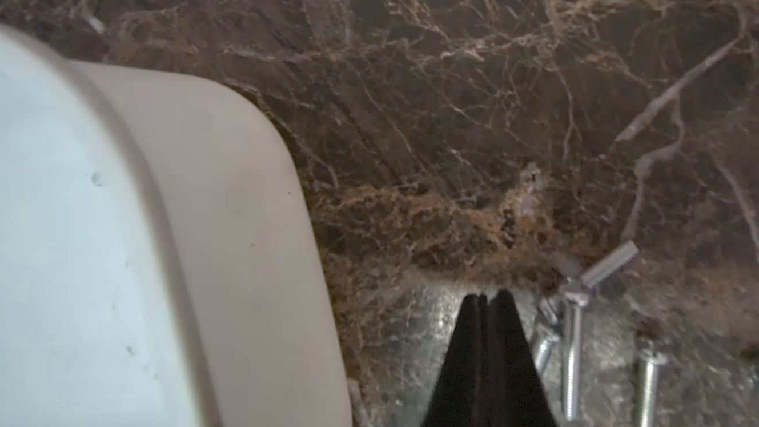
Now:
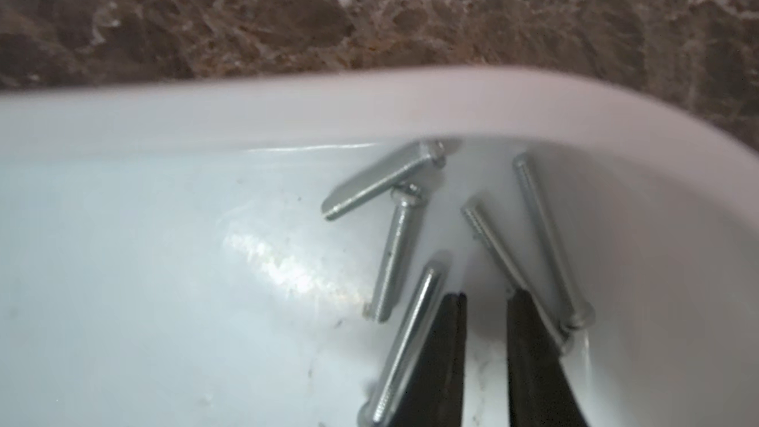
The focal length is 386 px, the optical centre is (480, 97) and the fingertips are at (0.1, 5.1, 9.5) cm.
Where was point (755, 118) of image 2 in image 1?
[402, 40]
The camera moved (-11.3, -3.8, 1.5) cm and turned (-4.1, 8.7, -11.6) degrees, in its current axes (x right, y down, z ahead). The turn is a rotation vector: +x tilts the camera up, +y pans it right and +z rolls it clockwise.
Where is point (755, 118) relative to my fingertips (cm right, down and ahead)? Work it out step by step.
Same point in image 1: (402, 40)
Lens distortion: small
With the camera's turn undone = (402, 40) rotated by (4.1, -8.7, 11.6) degrees = (354, -13)
Disparity in x = 354 - 755 = -401 px
Pixels from centre = 354 - 480 = -126 px
Depth = (focal length × move right - pixels from centre × move ahead) / disparity = (386 × (-11.3) - (-126) × 1.5) / (-401) = (-4361.8 - (-189)) / (-401) = -4172.8 / (-401) = 10.4 cm
Right of the camera = (x - centre x) × depth / focal length = (755 - 480) × 10.4 / 386 = 7.4 cm
Down from the camera = (y - centre y) × depth / focal length = (118 - 97) × 10.4 / 386 = 0.6 cm
From the fingertips = (right, down, depth) - fingertips = (7.4, 0.6, 10.4) - (0.1, 5.1, 9.5) = (7.3, -4.5, 0.9) cm
Between the fingers? no
